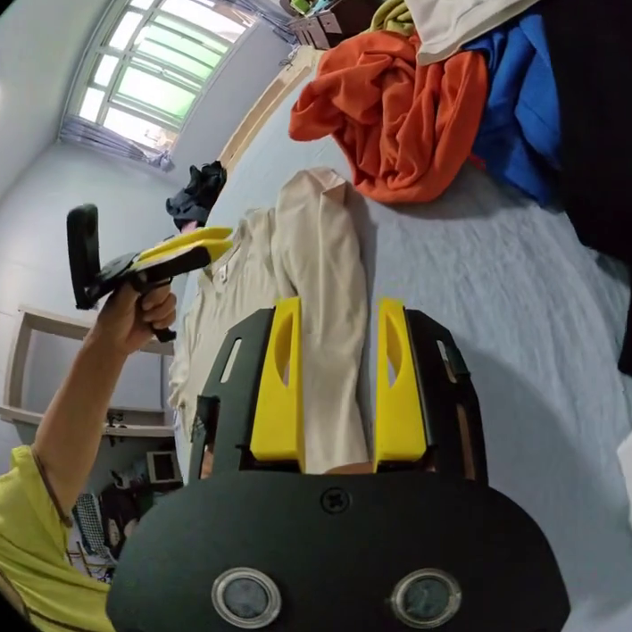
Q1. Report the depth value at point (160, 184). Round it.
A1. 344 cm.

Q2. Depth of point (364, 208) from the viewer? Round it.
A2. 29 cm.

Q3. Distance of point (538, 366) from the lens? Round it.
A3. 13 cm.

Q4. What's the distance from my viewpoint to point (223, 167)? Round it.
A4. 261 cm.

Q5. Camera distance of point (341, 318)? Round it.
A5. 28 cm.

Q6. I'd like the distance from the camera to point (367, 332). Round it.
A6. 26 cm.

